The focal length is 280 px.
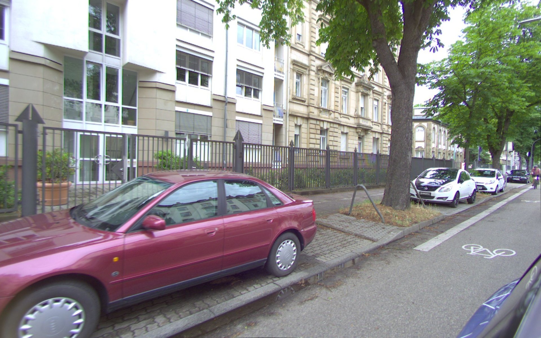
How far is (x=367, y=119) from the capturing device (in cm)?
2668

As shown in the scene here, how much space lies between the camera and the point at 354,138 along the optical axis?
2577cm

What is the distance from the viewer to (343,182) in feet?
46.1

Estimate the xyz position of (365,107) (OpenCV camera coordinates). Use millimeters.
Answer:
(9567, -5477, 27232)

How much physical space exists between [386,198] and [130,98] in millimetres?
14544

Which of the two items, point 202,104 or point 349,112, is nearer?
point 202,104

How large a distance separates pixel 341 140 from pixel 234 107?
468 inches

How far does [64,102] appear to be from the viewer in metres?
11.7

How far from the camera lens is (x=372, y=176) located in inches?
645

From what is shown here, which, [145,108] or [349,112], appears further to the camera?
[349,112]

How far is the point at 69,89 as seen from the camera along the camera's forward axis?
469 inches

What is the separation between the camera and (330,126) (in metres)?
22.9

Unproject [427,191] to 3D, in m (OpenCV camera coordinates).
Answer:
(6.06, 0.96, 10.58)

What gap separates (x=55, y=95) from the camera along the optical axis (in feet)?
36.1

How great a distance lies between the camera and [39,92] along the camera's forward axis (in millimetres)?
10394

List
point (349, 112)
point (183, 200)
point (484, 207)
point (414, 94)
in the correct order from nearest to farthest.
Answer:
point (183, 200)
point (414, 94)
point (484, 207)
point (349, 112)

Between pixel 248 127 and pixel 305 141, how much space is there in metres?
5.47

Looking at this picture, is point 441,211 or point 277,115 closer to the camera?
point 441,211

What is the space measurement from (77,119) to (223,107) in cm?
698

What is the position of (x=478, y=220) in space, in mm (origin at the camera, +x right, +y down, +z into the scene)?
(5993, 1504, 7918)

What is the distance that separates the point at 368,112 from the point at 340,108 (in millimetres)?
4571

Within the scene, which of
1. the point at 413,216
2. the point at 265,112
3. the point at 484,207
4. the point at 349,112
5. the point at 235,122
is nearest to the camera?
the point at 413,216

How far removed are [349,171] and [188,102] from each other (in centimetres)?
922
